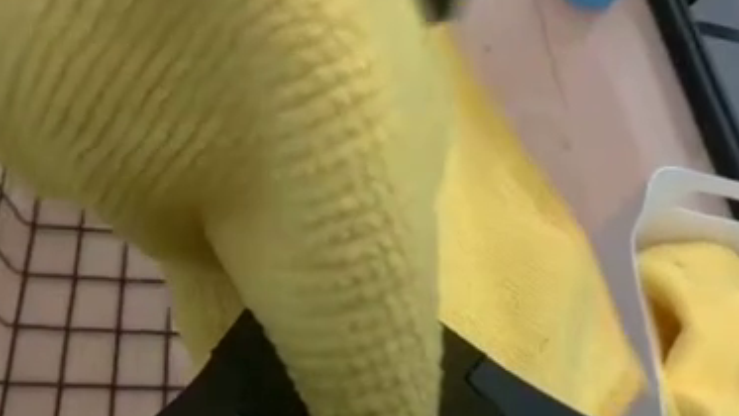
Between the surface at (111, 308) and the yellow towel at pixel (357, 357), the one that comes first in depth is the yellow towel at pixel (357, 357).
Depth comparison of the surface at (732, 252) and the surface at (42, 117): the farther is the surface at (732, 252).
The actual distance between the surface at (183, 58) and the yellow towel at pixel (357, 357) is close to 0.036 m.
The estimated distance from the surface at (732, 252) to the surface at (42, 117) is 0.454 m.
The nearer to the camera, of the surface at (26, 300) and the surface at (52, 163), is the surface at (52, 163).
The distance between the lens and the surface at (183, 58) is 0.065 m.
The actual distance between the surface at (26, 300) and the surface at (52, 163) is close to 0.274 m.
